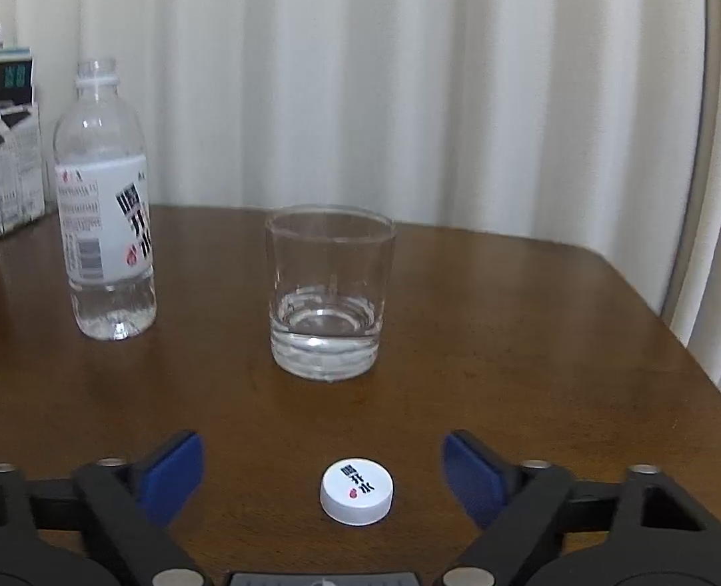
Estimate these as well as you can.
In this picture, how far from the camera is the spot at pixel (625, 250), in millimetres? 603 millimetres.
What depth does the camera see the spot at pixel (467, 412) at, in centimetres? 25.5 centimetres.
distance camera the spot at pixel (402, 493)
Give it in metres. 0.198 metres.
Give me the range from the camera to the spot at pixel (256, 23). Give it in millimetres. 553 millimetres.
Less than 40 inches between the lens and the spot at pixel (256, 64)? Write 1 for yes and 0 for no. 1
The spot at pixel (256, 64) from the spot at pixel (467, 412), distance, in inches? 20.1 inches.
